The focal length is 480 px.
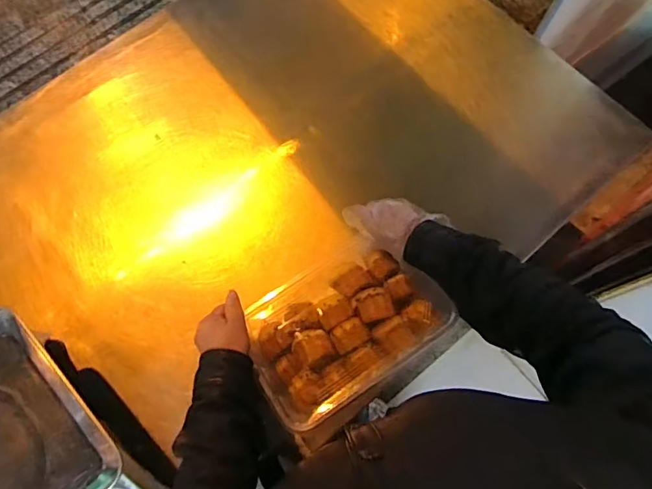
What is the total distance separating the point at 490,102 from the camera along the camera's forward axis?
74.0 cm

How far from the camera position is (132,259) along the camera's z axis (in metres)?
0.68

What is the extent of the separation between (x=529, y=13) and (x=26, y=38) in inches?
71.69

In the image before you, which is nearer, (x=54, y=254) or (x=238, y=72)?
(x=54, y=254)

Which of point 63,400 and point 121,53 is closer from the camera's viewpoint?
point 63,400

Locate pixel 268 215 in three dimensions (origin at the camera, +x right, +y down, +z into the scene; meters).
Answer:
(-0.082, -0.042, 0.691)

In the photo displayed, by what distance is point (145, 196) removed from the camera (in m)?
0.71

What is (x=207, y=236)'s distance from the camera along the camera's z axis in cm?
68.8

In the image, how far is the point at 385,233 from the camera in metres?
0.56

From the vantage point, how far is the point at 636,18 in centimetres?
161.9

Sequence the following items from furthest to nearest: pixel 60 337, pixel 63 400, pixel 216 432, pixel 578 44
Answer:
pixel 578 44, pixel 60 337, pixel 63 400, pixel 216 432

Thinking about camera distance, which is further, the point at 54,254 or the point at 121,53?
the point at 121,53

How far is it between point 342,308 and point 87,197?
1.377 ft

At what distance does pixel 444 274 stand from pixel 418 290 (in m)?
0.06

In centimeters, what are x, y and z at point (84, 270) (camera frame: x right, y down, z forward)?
(-33.6, 3.6, 66.9)

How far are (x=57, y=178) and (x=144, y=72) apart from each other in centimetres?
21.7

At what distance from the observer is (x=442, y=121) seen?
72.3 cm

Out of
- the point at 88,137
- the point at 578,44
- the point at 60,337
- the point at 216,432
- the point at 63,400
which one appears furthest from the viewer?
the point at 578,44

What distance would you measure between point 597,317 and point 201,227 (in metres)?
0.51

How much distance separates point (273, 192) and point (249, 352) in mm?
252

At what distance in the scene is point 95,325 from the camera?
647 mm

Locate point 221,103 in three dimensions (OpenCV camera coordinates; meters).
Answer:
(-0.164, -0.221, 0.754)

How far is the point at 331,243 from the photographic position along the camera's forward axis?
663mm
